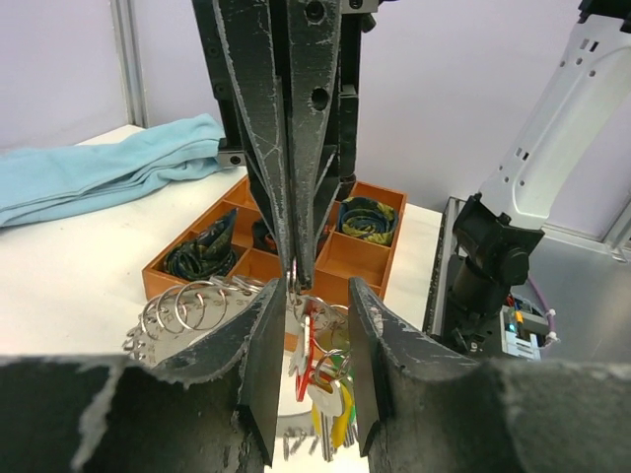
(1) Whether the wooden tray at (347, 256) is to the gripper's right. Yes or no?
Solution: yes
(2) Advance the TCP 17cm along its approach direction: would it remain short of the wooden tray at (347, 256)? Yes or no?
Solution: yes
